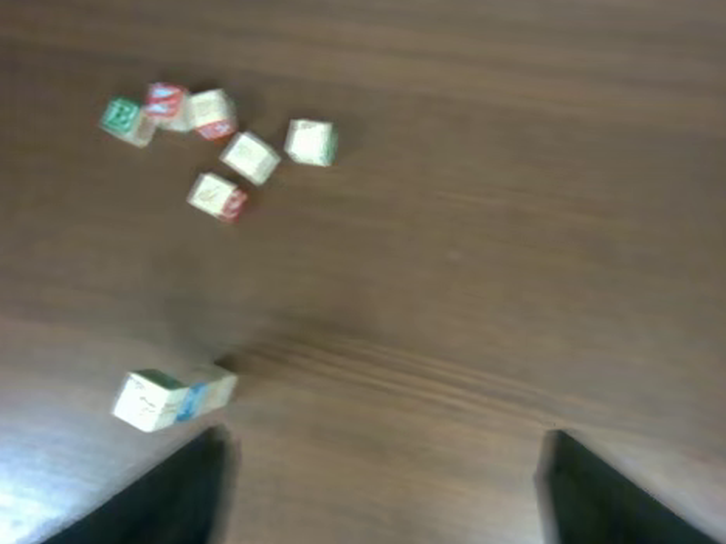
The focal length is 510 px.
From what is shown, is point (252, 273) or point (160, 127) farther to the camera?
point (160, 127)

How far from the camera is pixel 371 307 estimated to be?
1.471ft

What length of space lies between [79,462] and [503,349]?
394 mm

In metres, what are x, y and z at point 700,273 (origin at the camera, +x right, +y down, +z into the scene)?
(0.287, 0.001, 0.414)

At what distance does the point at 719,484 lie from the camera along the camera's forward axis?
1.278 feet

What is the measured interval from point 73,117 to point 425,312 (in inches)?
15.99

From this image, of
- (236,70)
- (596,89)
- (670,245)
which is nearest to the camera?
(670,245)

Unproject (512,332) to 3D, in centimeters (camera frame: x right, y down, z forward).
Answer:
(12.9, 5.2, 42.8)

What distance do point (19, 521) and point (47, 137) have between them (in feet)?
1.205

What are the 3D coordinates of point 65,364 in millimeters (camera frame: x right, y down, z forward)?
(-278, 87, 481)

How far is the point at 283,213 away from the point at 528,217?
223 millimetres

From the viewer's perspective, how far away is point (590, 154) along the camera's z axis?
1.447 ft

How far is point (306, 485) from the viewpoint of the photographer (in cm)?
43.4

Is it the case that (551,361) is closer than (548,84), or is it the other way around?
(551,361)

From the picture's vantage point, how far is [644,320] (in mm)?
415

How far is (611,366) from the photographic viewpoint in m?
0.413

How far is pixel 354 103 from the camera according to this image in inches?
18.86

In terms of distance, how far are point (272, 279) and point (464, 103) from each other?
24.2 cm

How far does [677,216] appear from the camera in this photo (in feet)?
1.388

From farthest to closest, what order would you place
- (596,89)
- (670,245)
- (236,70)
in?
1. (236,70)
2. (596,89)
3. (670,245)

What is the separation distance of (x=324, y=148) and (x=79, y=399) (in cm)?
32.3

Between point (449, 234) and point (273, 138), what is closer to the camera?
point (449, 234)

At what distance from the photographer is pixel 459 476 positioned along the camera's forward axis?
0.418 meters
